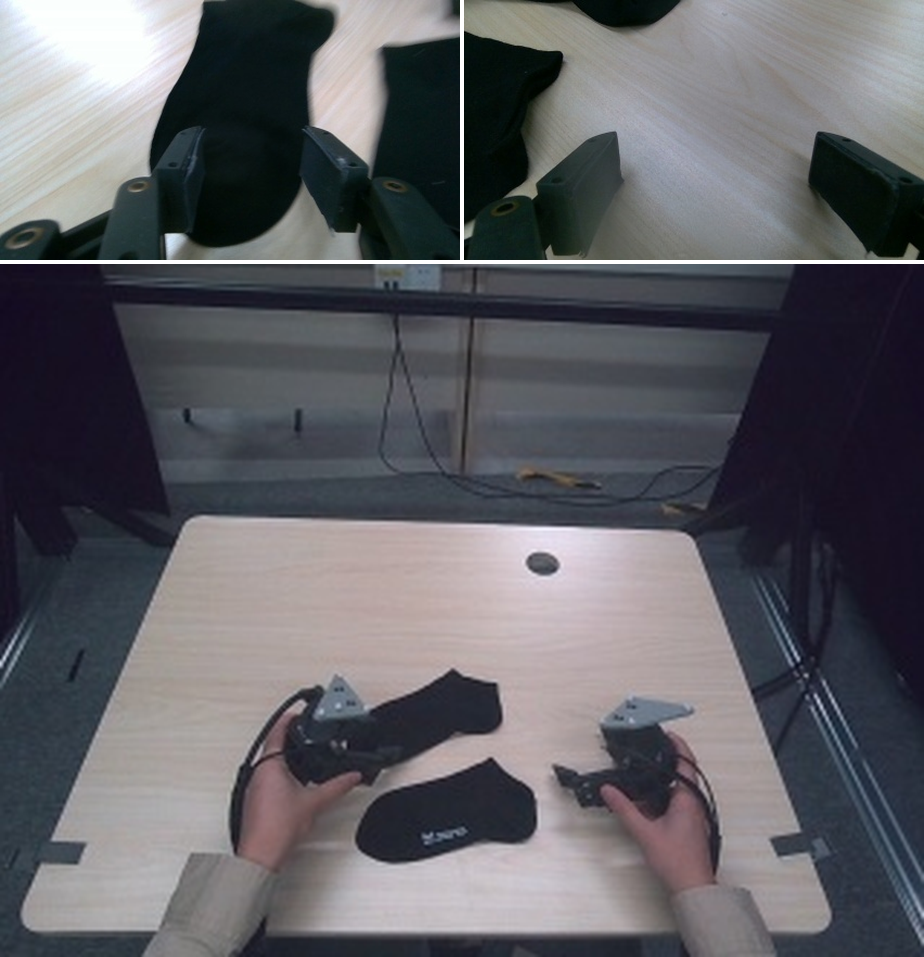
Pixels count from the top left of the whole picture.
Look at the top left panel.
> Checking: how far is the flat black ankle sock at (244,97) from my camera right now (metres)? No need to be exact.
0.14 metres.
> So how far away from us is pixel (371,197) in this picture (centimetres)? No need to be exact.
It's about 7 centimetres away.
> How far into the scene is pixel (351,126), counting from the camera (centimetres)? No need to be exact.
About 13 centimetres.
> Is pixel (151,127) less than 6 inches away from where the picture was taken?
yes
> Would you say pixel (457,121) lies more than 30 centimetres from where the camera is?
no
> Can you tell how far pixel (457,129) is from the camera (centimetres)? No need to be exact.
I'd estimate 13 centimetres.
